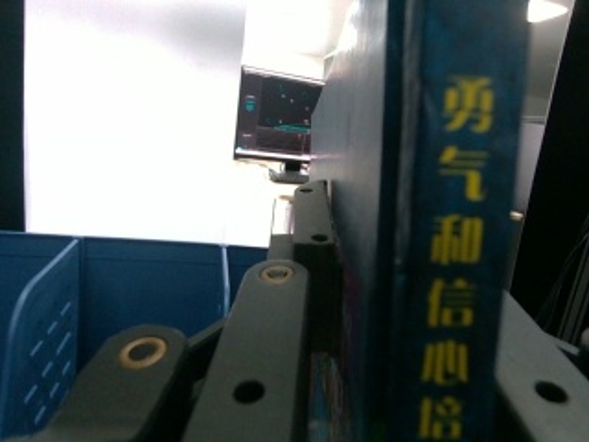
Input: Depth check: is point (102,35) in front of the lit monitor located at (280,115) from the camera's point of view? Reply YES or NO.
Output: YES
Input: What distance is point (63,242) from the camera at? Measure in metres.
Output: 0.236 metres
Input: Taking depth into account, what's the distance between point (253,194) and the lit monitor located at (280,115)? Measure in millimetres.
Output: 346 millimetres
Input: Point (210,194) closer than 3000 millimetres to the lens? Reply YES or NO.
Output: YES
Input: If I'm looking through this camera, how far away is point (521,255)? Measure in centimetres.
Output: 150.9 centimetres
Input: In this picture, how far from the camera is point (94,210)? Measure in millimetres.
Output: 1411 millimetres
